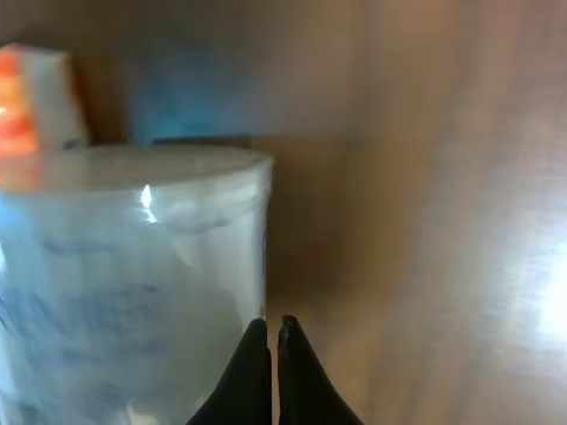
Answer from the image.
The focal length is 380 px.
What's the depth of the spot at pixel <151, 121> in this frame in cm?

14.2 centimetres

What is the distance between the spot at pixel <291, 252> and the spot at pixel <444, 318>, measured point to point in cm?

5.3 centimetres

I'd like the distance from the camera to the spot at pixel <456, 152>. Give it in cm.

11.1 centimetres

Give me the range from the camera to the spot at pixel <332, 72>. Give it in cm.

11.7 centimetres

